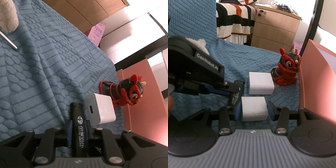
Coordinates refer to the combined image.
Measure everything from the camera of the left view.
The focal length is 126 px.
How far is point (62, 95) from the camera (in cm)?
18.4
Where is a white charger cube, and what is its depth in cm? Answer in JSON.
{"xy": [101, 110], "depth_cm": 19.7}
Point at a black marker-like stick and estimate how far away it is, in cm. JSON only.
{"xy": [78, 124], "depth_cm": 15.7}
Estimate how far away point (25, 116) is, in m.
0.131
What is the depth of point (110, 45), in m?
1.169
